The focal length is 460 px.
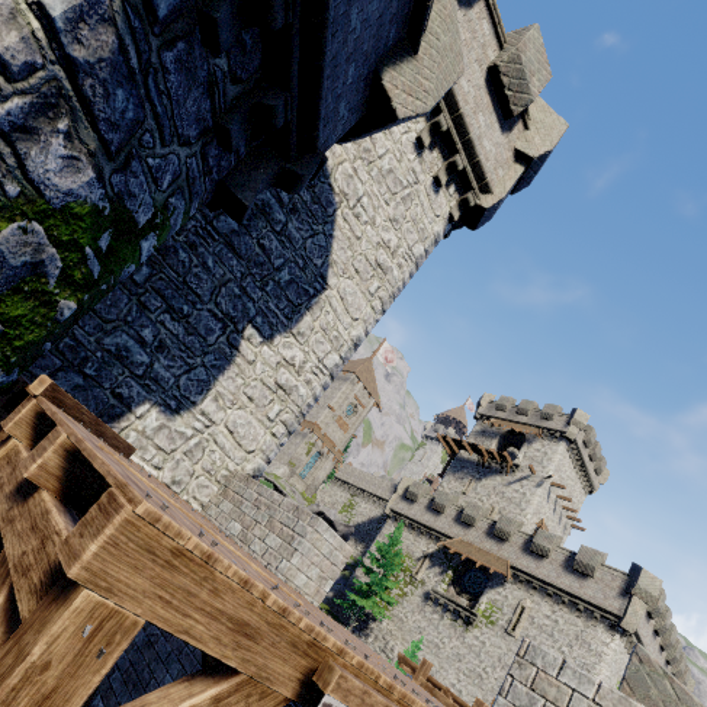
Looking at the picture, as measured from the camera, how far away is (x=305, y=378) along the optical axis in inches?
370

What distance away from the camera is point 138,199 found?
4495 mm

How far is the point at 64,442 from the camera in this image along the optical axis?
282 cm

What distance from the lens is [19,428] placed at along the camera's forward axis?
371 cm

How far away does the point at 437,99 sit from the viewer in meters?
7.27

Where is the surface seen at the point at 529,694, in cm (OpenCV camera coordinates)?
(151, 297, 407)

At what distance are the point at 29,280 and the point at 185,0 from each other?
105 inches

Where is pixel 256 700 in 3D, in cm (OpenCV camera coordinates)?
(-54, 192, 244)

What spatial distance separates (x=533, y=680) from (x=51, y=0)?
250 inches

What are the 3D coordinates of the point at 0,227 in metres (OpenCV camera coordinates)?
(-2.70, -0.96, 3.35)

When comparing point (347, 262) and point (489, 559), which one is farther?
point (489, 559)

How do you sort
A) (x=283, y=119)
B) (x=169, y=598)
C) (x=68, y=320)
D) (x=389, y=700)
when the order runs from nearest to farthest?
1. (x=169, y=598)
2. (x=389, y=700)
3. (x=68, y=320)
4. (x=283, y=119)

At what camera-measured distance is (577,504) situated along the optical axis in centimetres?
5112

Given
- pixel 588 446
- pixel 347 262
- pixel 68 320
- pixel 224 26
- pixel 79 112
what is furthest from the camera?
pixel 588 446

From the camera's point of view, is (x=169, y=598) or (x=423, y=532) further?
(x=423, y=532)

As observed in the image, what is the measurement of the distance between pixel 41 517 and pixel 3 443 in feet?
5.79

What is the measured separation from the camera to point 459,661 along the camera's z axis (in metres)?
32.8

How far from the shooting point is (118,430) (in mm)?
6935

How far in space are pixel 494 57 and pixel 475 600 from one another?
35.8m

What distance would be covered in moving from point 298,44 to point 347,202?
498 cm

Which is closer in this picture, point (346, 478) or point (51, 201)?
point (51, 201)

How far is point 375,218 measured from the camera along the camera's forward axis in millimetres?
10342

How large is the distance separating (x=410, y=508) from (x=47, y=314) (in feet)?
140
